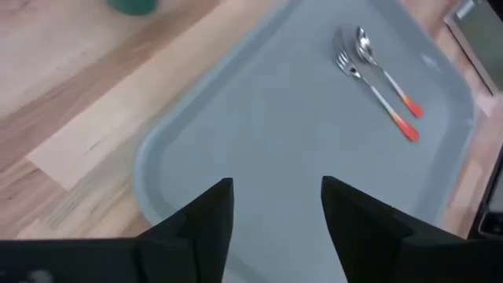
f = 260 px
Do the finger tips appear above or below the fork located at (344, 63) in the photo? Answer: Below.
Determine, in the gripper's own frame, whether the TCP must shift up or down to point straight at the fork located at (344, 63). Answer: Up.
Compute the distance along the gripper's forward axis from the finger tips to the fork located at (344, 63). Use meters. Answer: 0.28 meters.
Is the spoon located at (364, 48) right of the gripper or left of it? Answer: Right.
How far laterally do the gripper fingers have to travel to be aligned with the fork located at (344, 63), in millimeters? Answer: Right by 116 millimeters.
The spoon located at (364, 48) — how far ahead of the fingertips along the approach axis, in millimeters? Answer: 293 millimeters.
